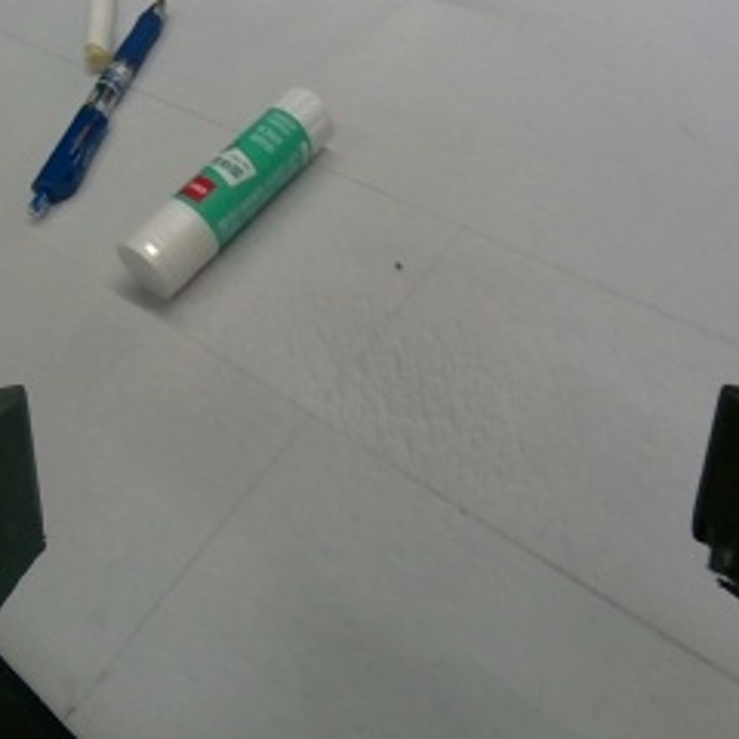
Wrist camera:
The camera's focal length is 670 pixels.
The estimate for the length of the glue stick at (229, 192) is 97 millimeters.
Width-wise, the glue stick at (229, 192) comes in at 23 millimeters.
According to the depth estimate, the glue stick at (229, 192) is 238 millimeters from the camera.
